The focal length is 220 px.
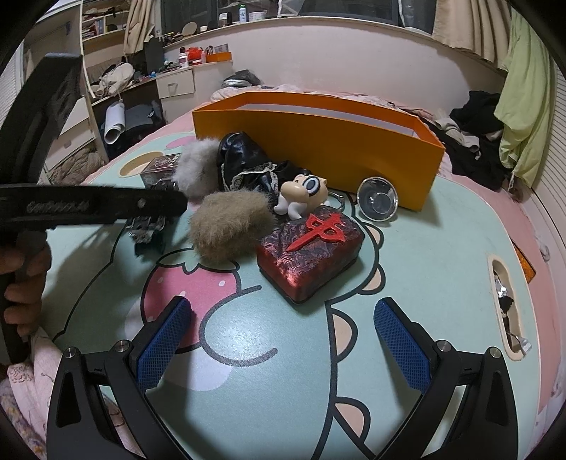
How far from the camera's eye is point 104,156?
1213 mm

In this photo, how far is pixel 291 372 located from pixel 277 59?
5.175ft

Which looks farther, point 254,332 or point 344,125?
point 344,125

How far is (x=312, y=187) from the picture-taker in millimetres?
141

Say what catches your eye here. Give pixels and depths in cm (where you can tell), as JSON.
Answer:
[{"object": "goggle-eyed figurine", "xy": [300, 198], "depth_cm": 13.8}, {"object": "small glass bowl", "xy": [376, 203]}, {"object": "red marbled block", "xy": [311, 254], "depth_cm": 10.9}]

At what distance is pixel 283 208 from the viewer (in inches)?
5.71

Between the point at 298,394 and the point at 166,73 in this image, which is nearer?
the point at 298,394

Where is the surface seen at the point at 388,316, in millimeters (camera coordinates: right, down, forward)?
(50, 37, 90)

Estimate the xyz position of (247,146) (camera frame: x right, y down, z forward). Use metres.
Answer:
(-0.028, -0.072, 0.157)

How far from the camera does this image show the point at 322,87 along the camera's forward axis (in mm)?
1126

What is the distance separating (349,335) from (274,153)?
15.8 centimetres

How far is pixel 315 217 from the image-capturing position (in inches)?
4.99

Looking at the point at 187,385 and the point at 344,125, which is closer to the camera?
the point at 187,385

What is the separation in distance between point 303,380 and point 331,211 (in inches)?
3.80

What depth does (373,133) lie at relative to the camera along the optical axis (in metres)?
0.143

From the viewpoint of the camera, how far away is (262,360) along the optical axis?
95 millimetres

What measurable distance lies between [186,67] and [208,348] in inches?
58.50

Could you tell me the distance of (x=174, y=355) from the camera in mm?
93
